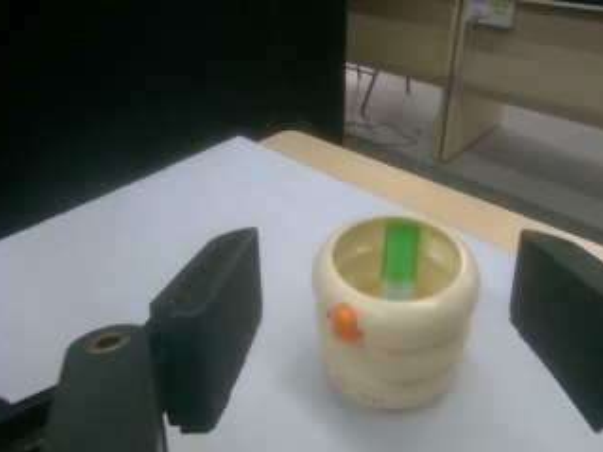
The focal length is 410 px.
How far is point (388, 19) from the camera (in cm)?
172.0
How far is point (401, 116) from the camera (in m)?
2.296
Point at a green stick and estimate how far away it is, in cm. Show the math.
Position in the image: (401, 258)
Opposite edges: (382, 258), (416, 261)
Size in pixels = √((416 − 382)² + (261 − 258)²) = 34 px
Actual size ≈ 2.3 cm
Distance from the camera = focal length × actual size ÷ size in pixels = 410 × 2.3 ÷ 34 = 27.7 cm
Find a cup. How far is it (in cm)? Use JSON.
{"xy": [396, 316], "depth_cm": 21.8}
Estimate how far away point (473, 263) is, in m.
0.249
